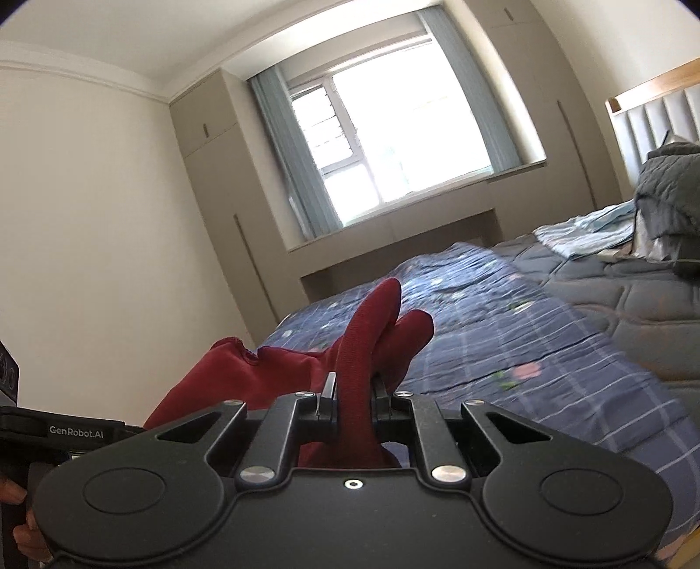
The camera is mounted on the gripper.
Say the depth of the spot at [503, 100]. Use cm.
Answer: ~195.0 cm
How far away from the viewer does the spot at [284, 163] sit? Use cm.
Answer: ~249.2 cm
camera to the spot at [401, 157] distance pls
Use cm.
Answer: ~252.4 cm
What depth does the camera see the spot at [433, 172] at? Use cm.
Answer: ~249.2 cm
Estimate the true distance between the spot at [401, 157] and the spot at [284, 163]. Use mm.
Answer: ~974 mm
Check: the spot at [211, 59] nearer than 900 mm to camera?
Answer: No
